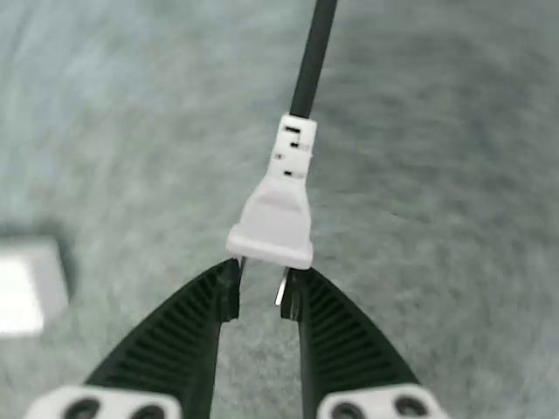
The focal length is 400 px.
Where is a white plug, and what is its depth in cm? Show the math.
Location: (272, 230)
Endpoints: (267, 261), (297, 117)
Size in the image = sqrt((297 - 267)^2 + (261 - 117)^2) = 147 px
Physical size: about 4.4 cm
Distance from the camera = focal length * physical size / size in the image = 400 * 4.4 / 147 = 12.0 cm
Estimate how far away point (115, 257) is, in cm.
17.2
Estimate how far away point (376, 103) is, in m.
0.144
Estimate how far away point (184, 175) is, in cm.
15.7
